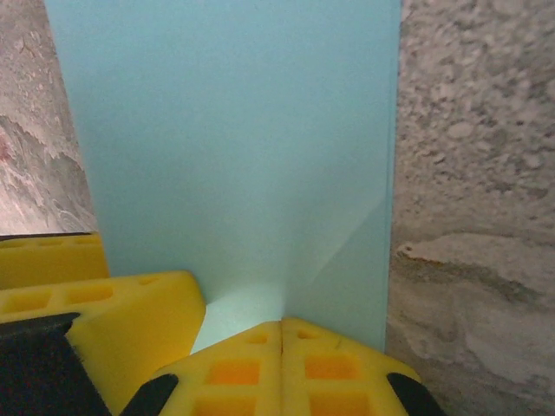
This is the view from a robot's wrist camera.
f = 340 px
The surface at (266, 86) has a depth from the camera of 0.07 metres.
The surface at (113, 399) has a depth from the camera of 0.07 metres.
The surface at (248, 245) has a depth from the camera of 0.09 metres.
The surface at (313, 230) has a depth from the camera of 0.08 metres.
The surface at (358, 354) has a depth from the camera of 0.07 metres.
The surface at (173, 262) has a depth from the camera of 0.10 metres.
